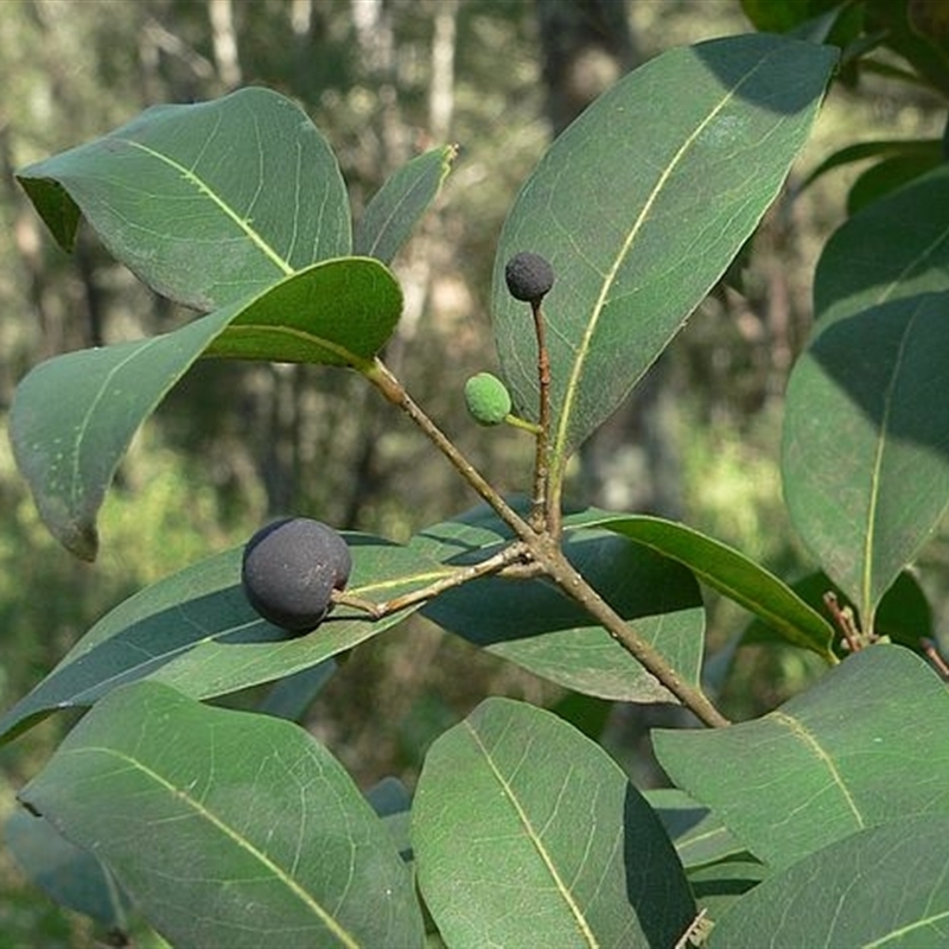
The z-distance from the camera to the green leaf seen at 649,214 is 35.8cm.
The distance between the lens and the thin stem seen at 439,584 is 32.1cm.
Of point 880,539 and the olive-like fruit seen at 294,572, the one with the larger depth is point 880,539.
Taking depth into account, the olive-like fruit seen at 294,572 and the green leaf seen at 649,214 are 8.1cm apart.
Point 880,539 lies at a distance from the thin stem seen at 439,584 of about 10.2cm.
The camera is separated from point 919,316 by 39.7cm.
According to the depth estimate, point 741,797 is 30.5cm from the camera.
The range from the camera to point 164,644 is 33.1cm.
